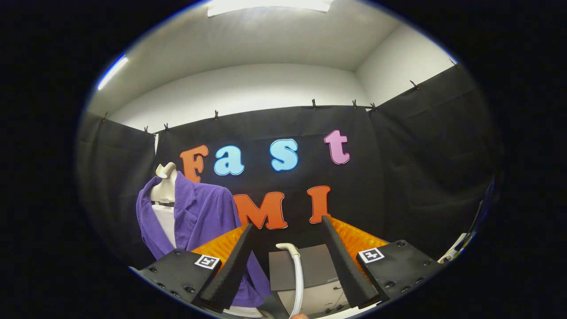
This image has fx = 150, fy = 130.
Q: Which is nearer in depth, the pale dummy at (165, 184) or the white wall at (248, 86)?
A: The pale dummy
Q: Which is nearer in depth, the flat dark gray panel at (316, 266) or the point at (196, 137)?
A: The flat dark gray panel at (316, 266)
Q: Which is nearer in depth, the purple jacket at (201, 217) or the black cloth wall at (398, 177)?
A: The purple jacket
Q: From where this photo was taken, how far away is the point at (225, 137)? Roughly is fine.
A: 101 centimetres
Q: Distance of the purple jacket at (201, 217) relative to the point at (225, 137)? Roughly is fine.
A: 84 centimetres
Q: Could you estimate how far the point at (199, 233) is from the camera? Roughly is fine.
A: 29 centimetres
